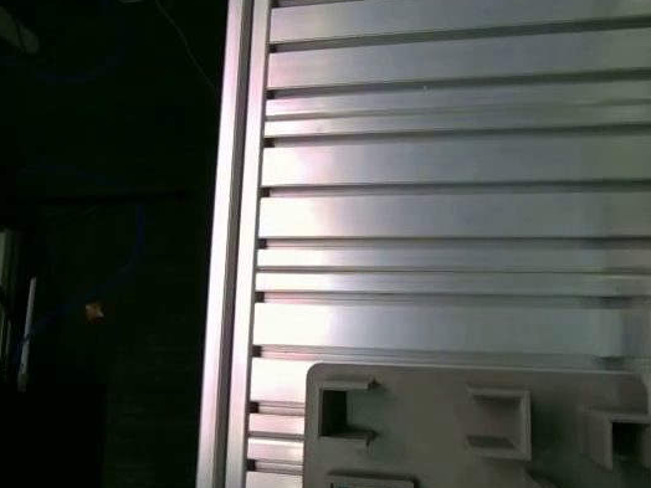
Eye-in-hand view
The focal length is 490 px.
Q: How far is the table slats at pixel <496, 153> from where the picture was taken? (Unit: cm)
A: 34.2
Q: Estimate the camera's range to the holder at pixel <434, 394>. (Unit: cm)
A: 32.2
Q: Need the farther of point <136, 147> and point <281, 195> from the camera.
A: point <136, 147>
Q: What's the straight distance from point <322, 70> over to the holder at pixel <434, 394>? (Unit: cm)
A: 23.8
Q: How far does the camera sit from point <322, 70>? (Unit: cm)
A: 35.6
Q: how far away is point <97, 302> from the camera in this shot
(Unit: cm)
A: 127.3
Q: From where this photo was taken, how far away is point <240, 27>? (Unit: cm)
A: 36.7
